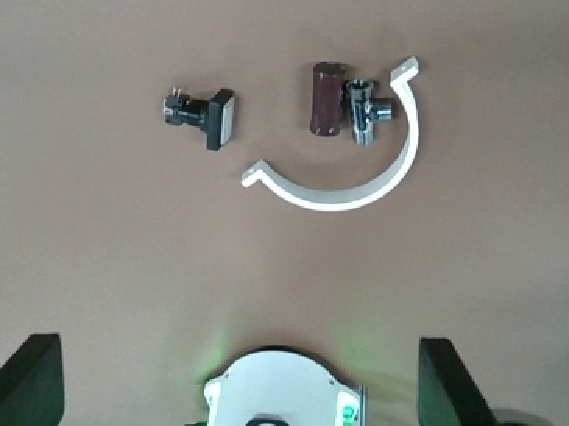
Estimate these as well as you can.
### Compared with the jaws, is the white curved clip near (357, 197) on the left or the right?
right

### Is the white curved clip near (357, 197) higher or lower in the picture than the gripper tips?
higher

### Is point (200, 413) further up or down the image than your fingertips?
down

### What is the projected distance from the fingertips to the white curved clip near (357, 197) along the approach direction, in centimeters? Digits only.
41.4

